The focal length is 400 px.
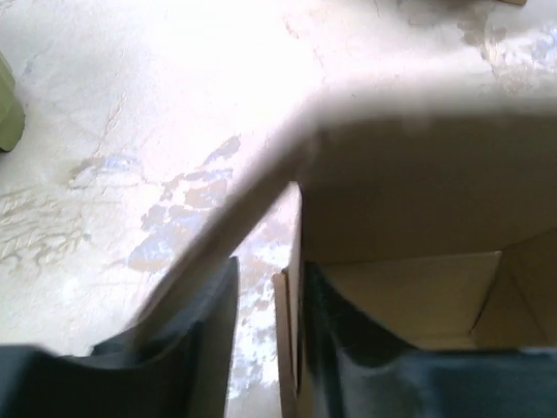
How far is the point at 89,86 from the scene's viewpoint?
323mm

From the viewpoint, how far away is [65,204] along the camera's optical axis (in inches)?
10.50

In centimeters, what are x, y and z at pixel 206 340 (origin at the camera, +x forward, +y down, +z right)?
(8.4, 2.7, -1.5)

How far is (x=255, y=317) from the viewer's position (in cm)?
22.7

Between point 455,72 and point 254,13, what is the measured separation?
18.6 cm

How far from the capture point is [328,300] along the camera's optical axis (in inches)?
4.09

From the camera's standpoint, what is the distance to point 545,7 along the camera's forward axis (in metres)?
0.37

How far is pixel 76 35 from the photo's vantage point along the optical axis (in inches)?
13.98

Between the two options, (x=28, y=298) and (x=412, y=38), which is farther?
(x=412, y=38)

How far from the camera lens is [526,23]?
0.36m

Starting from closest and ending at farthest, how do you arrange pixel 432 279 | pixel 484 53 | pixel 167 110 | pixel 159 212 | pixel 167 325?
pixel 167 325, pixel 432 279, pixel 159 212, pixel 167 110, pixel 484 53

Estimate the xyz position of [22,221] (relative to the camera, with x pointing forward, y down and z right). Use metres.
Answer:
(0.261, 0.008, -0.164)

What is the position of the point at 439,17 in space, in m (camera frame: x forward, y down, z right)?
(0.364, -0.178, 0.150)

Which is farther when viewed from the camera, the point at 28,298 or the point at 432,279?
the point at 28,298

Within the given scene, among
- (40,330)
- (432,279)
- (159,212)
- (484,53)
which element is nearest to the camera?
(432,279)

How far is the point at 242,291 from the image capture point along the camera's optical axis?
0.23 metres

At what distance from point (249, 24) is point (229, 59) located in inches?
1.94

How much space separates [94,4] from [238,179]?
9.74 inches

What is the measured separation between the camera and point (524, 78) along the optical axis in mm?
323

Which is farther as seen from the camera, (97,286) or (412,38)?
(412,38)

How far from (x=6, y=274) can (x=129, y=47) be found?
20.8 centimetres

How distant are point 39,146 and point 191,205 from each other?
125mm

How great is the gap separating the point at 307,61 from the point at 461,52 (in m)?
0.14
